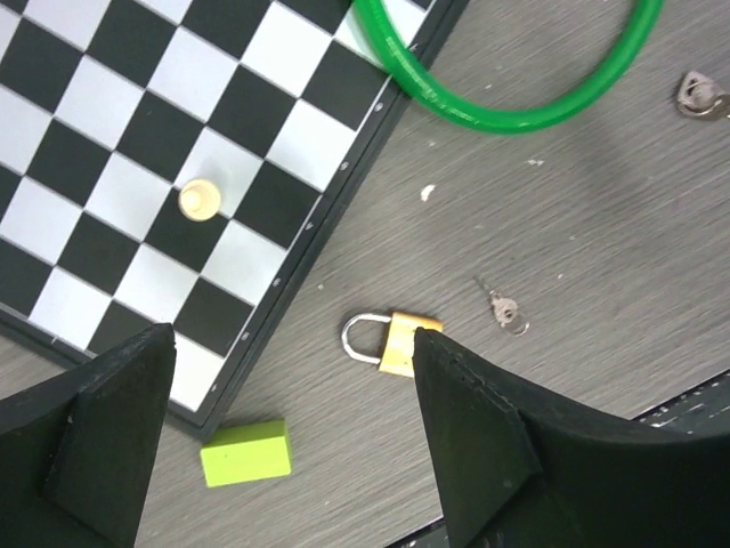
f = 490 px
(1) Quick sanity check: is the padlock near x=403, y=322 closer than 20 cm to the end effector tips? Return a boolean.
Solution: true
